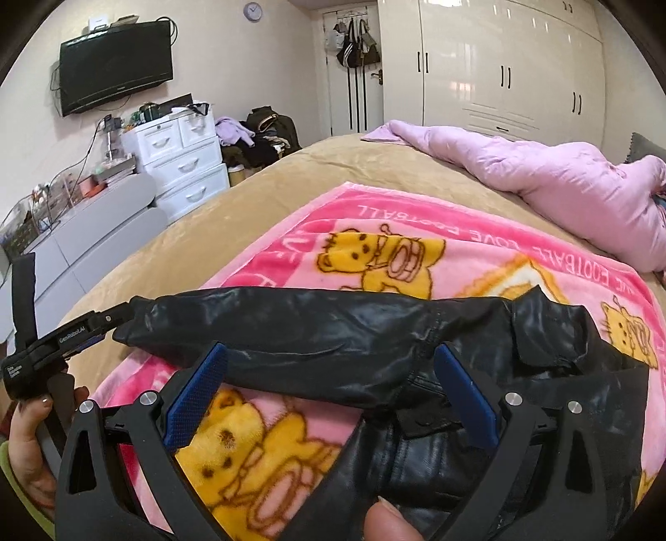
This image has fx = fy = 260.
Operator: What's the camera depth reading for point 363,446?
Robot: about 200 millimetres
Operator: What's the camera depth reading for point 465,76?
Robot: about 1557 millimetres
Operator: What's the camera depth reading for point 335,319?
Robot: about 317 millimetres
